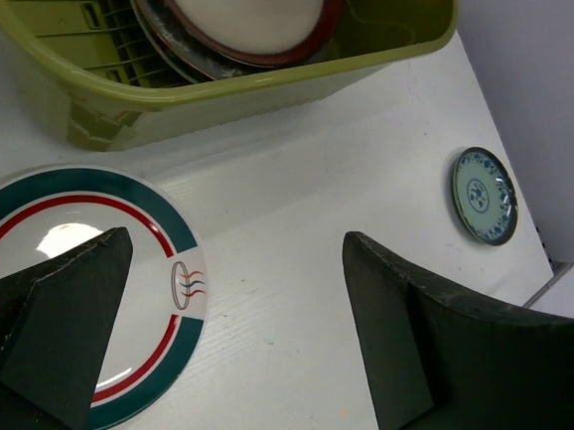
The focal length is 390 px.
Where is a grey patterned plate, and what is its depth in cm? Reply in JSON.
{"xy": [485, 197], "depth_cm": 60.0}
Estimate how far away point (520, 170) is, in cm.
70.0
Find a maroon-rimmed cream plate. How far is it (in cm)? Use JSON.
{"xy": [321, 33], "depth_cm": 37.6}
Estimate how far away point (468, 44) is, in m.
0.71
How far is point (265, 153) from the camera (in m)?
0.42
